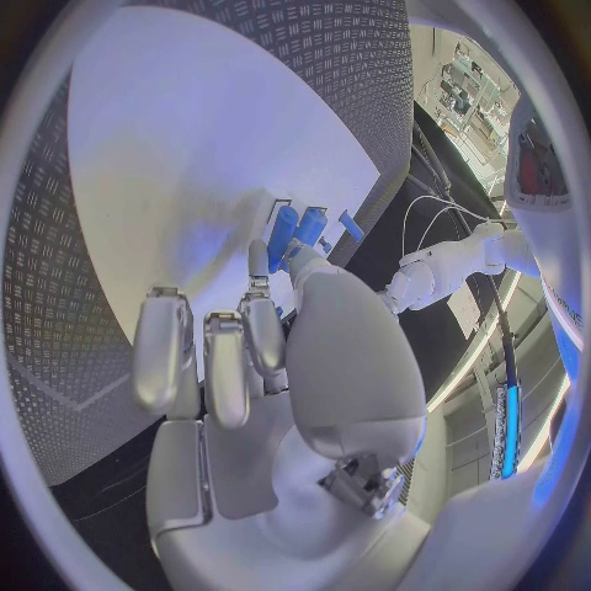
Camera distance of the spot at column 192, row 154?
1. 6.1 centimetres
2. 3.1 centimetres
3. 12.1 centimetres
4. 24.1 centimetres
1.
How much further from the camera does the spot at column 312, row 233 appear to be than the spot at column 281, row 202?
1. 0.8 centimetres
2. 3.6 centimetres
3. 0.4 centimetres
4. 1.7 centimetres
2.
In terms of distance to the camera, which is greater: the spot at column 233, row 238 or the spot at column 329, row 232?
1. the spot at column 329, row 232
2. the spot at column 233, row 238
1.
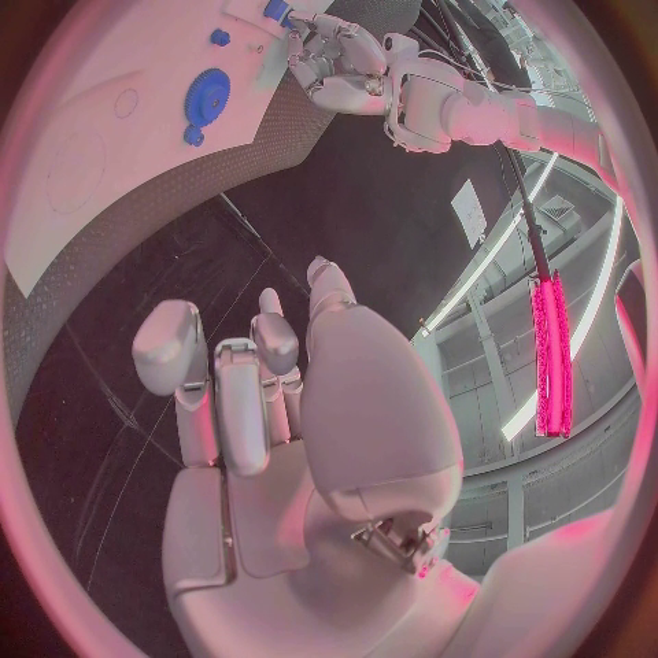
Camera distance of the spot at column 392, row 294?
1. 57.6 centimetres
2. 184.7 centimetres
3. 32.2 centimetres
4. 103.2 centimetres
4.
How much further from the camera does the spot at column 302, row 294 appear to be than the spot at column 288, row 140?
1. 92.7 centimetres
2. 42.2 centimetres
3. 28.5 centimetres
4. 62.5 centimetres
4.
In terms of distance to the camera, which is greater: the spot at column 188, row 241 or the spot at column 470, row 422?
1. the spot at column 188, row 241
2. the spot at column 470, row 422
2.
